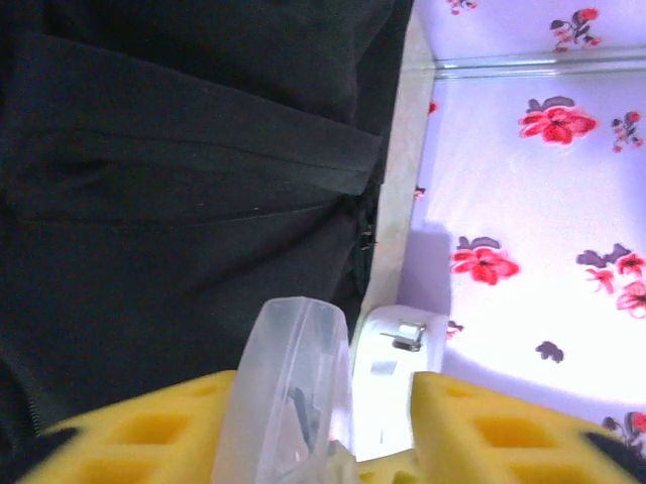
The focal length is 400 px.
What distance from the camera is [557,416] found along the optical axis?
0.068m

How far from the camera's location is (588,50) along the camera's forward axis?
0.657 metres

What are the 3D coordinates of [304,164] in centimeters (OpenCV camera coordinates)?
(-0.9, -3.9, 20.1)

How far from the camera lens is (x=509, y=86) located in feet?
2.400

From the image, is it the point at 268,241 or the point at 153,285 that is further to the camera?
the point at 268,241

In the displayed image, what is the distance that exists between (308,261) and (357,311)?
0.338 ft

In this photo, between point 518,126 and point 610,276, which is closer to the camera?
point 610,276

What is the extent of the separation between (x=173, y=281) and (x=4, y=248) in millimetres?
63

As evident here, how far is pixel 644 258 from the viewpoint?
2.041ft

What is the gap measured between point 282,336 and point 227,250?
0.122 m

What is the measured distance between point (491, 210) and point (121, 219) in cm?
69.9

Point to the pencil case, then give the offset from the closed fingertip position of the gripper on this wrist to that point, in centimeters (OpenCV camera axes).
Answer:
[292,382], offset (-0.7, -0.3, -2.0)

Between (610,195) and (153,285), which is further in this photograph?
(610,195)

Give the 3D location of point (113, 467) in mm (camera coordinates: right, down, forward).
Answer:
(-31, 34, 58)

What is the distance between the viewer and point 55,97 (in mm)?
105

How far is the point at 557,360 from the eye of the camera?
659 mm

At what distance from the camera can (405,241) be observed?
72.1 cm

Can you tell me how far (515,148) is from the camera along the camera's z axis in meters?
0.719
